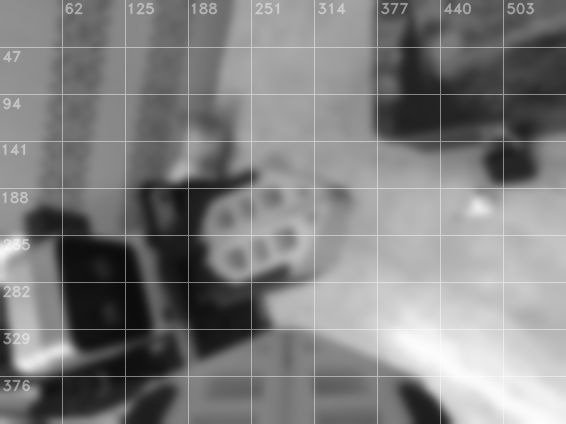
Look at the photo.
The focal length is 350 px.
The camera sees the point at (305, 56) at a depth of forty-six centimetres.
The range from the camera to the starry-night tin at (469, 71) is twenty-four centimetres.
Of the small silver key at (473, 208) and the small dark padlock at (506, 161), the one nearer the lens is the small dark padlock.
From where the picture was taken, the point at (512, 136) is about twenty-five centimetres away.
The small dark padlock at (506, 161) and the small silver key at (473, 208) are five centimetres apart.
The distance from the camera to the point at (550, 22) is twenty-one centimetres.
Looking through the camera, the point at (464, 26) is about twenty-five centimetres away.
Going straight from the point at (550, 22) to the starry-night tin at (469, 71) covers five centimetres.
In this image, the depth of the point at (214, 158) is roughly fifty-five centimetres.
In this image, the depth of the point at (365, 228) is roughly thirty-nine centimetres.
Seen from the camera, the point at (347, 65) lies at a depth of forty-one centimetres.
